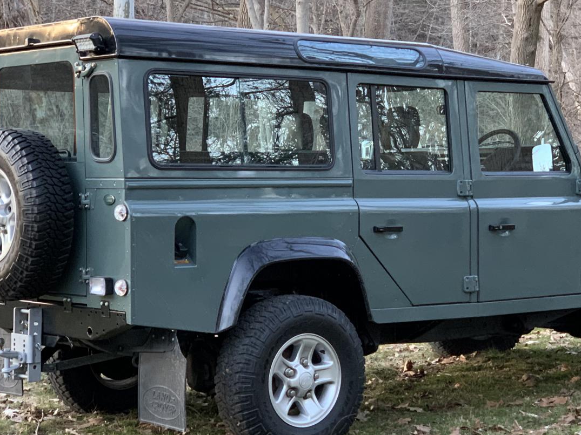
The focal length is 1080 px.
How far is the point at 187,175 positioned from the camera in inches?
229

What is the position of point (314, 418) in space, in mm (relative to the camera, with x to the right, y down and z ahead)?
(139, 1142, 6134)

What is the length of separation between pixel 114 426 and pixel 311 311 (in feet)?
5.67

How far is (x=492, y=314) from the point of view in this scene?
6934mm

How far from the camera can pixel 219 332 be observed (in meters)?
5.85

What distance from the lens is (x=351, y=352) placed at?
6.20m

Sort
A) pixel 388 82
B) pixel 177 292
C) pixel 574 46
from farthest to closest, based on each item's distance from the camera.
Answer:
pixel 574 46
pixel 388 82
pixel 177 292

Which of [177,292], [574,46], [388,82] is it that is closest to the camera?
[177,292]

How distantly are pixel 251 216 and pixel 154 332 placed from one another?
2.66 feet

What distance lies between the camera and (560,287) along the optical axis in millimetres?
7245

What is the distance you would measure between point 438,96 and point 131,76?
213 cm

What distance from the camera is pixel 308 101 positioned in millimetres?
6320

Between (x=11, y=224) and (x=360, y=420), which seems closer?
(x=11, y=224)

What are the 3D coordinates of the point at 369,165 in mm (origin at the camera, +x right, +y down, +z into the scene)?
(482, -316, 6538)

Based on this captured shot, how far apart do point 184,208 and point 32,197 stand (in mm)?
770

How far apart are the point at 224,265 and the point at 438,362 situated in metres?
3.80

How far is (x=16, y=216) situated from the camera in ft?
18.4

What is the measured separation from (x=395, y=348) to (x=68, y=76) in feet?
15.5

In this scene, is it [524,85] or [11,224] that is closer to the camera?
[11,224]

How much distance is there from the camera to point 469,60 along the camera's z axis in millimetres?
7089

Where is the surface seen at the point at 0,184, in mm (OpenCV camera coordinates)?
(-1533, -176, 5792)

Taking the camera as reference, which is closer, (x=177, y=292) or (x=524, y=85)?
(x=177, y=292)

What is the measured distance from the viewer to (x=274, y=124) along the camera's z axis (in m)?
6.19
